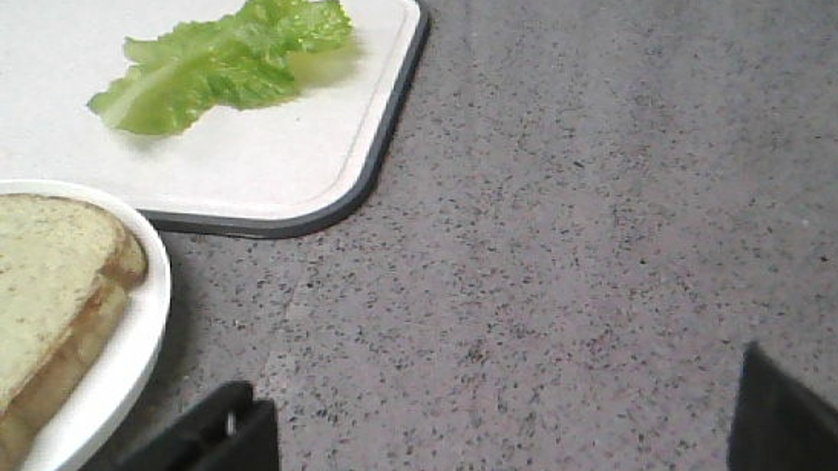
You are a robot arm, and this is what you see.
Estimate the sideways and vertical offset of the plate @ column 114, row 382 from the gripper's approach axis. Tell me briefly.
It's 5.7 in left and 3.4 in down.

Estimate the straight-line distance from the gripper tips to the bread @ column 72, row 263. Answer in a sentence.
From the end effector fingertips to the bread @ column 72, row 263 it is 10.4 in.

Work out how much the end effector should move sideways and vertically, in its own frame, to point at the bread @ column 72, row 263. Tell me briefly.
Move 6.9 in left and 2.2 in down.

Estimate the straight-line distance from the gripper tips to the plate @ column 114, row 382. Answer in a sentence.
From the end effector fingertips to the plate @ column 114, row 382 it is 8.9 in.

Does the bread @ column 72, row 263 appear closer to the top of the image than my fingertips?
Yes.

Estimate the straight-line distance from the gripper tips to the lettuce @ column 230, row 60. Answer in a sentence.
From the end effector fingertips to the lettuce @ column 230, row 60 it is 14.4 in.

